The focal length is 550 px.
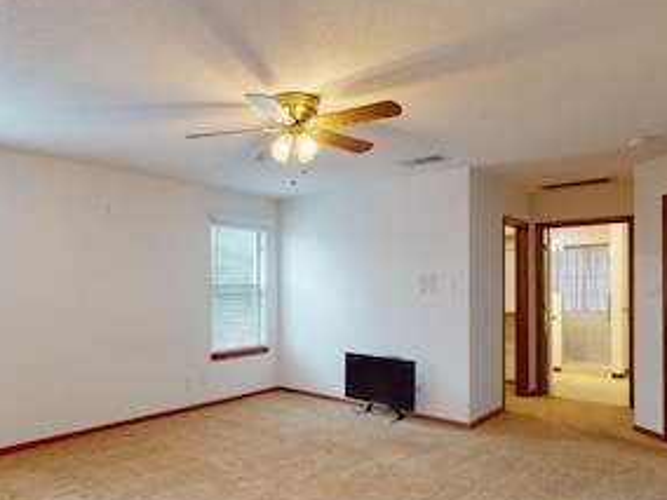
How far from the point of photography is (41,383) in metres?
4.01

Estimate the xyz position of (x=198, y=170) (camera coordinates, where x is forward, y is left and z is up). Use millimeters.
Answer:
(4864, 1250, 705)

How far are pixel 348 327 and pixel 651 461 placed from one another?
108 inches

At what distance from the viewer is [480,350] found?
530cm

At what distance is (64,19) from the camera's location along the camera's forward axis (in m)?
2.10

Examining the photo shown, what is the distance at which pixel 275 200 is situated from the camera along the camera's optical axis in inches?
257

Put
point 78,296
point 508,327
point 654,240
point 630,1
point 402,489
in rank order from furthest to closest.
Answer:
point 508,327 > point 654,240 > point 78,296 > point 402,489 > point 630,1

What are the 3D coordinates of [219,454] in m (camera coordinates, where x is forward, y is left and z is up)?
(4.01, 0.89, -1.55)

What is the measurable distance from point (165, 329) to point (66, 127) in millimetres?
2295

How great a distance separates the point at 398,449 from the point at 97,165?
3.39 meters

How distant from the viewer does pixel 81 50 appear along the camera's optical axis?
236 centimetres

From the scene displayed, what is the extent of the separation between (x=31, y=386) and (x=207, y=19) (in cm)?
323

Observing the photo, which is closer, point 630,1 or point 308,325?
point 630,1

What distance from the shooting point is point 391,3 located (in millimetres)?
2191

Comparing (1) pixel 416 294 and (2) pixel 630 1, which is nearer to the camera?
(2) pixel 630 1

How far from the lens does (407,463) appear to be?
4.02m

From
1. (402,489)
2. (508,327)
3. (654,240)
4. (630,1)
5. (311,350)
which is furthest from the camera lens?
(508,327)

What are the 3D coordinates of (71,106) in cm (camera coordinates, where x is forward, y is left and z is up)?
(305, 154, 83)

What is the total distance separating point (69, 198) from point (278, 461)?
2680mm

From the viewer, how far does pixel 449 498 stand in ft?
11.2

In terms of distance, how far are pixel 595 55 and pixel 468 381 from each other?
306cm

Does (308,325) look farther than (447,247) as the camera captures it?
Yes

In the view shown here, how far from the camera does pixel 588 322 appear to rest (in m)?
8.66
